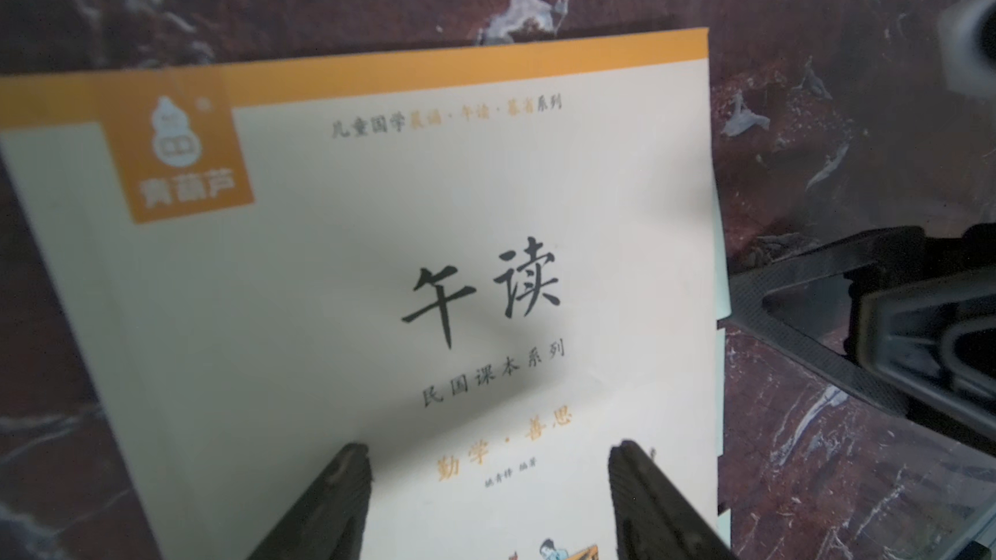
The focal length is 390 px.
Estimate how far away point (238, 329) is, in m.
0.083
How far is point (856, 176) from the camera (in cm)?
17.8
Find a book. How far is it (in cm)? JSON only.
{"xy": [395, 251], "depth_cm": 9.3}
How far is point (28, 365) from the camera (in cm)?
7.2
